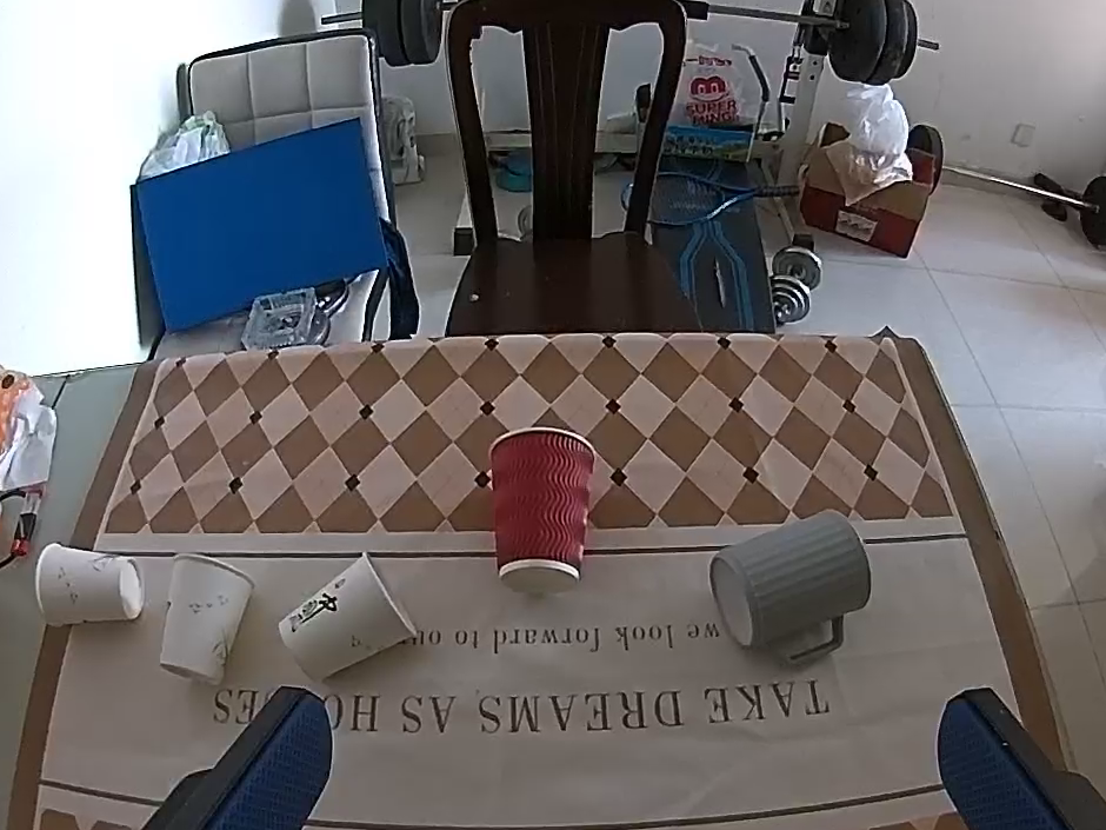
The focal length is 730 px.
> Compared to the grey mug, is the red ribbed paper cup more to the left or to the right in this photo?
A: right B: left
B: left
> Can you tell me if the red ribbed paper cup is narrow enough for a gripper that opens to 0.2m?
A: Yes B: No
A: Yes
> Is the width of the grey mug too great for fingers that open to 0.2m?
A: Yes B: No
B: No
